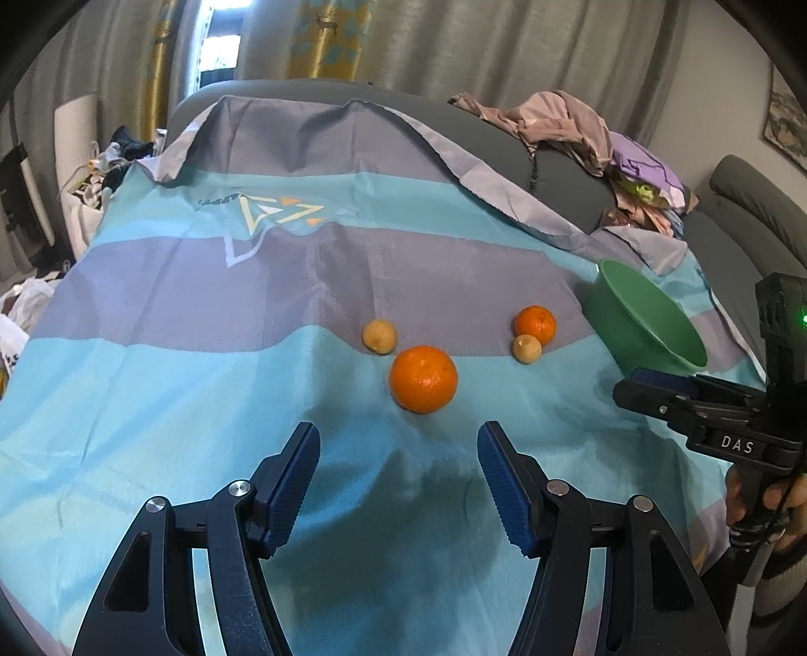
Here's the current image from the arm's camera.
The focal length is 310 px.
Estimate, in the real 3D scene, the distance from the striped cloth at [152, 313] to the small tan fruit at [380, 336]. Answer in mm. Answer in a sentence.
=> The distance from the striped cloth at [152, 313] to the small tan fruit at [380, 336] is 203 mm.
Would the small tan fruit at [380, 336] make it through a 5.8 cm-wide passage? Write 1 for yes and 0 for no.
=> 1
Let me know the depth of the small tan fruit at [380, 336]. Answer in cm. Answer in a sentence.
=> The range from the camera to the small tan fruit at [380, 336] is 23.0 cm.
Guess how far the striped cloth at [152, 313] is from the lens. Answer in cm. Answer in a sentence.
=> Measured from the camera, the striped cloth at [152, 313] is 20.4 cm away.
